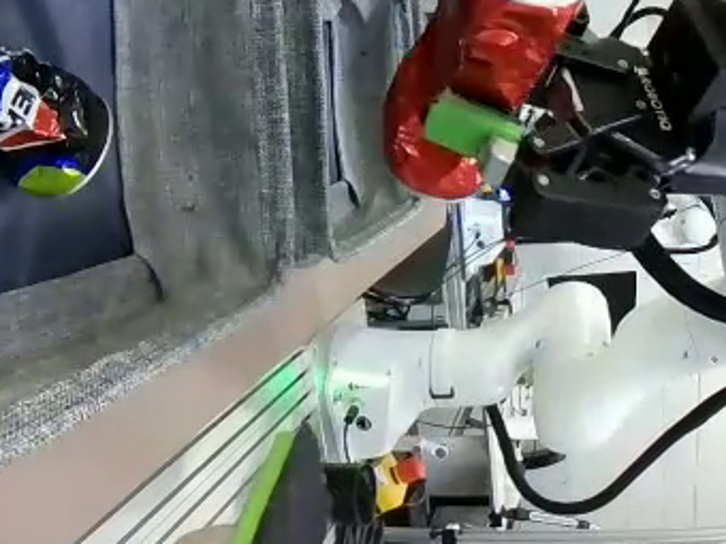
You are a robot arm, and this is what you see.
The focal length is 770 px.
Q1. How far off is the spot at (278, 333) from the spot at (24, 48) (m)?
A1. 0.340 meters

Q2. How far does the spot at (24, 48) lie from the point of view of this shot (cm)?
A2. 32.5 centimeters

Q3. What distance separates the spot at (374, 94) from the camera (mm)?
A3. 746 millimeters

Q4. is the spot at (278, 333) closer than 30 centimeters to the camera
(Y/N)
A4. N

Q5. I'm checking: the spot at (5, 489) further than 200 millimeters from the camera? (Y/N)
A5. Y

